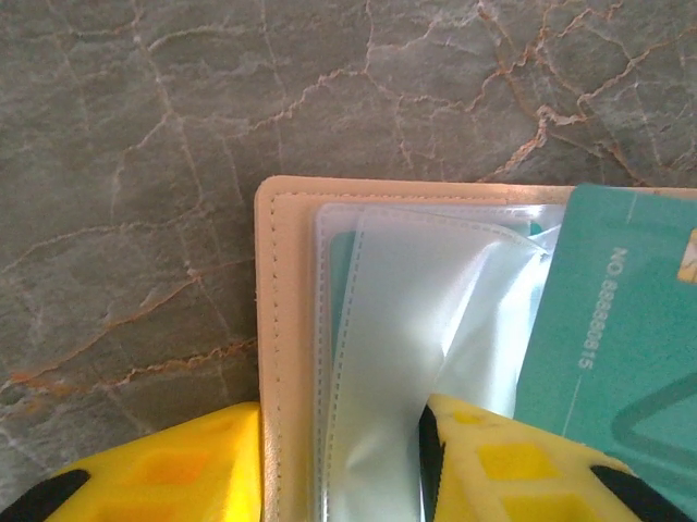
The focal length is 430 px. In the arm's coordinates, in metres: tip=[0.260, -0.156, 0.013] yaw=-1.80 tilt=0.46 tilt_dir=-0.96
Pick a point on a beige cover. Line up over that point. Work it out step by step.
Beige cover: at (289, 200)
Spot straight below the gripper: (348, 420)
Offset right in the image ≈ -0.011 m
Offset up in the image ≈ 0.048 m
Image right, in the arm's axes = (cos(yaw), sin(yaw)) = (cos(-1.80), sin(-1.80)) = (-0.227, -0.974)
Image up, in the arm's axes = (-sin(yaw), cos(yaw)) = (0.974, -0.227)
Move = offset right * image right + offset up * image up = -0.011 * (-0.227, -0.974) + 0.048 * (0.974, -0.227) = (0.049, 0.000) m
Goal = tip + move = (0.260, -0.156) + (0.049, 0.000) = (0.309, -0.156) m
Distance to move = sqrt(0.049^2 + 0.000^2) = 0.049 m
Lined up already (within 0.02 m)? 0.049 >= 0.02, so no
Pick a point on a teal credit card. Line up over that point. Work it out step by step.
Teal credit card: at (608, 381)
Spot straight below the gripper: (348, 420)
Offset right in the image ≈ 0.048 m
Offset up in the image ≈ 0.011 m
Image right, in the arm's axes = (cos(yaw), sin(yaw)) = (cos(-1.80), sin(-1.80)) = (-0.227, -0.974)
Image up, in the arm's axes = (-sin(yaw), cos(yaw)) = (0.974, -0.227)
Move = offset right * image right + offset up * image up = 0.048 * (-0.227, -0.974) + 0.011 * (0.974, -0.227) = (0.000, -0.049) m
Goal = tip + move = (0.260, -0.156) + (0.000, -0.049) = (0.260, -0.205) m
Distance to move = sqrt(0.000^2 + (-0.049)^2) = 0.049 m
Lined up already (within 0.02 m)? 0.049 >= 0.02, so no
